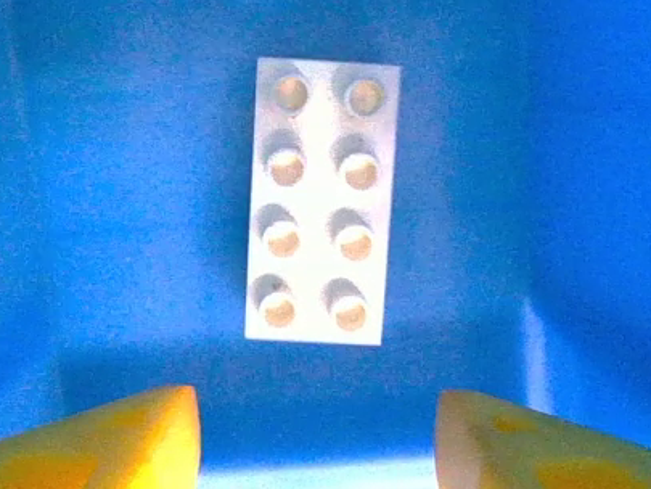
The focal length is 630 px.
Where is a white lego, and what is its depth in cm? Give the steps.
Position in the image: (327, 113)
Endpoints: (313, 341), (329, 61)
Span in the image = sqrt((329 - 313)^2 + (341 - 61)^2) = 280 px
Real span: about 6.3 cm
Distance from the camera = focal length * real span / span in the image = 630 * 6.3 / 280 = 14.2 cm
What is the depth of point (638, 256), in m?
0.11
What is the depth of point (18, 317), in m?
0.15
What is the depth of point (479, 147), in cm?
15.8
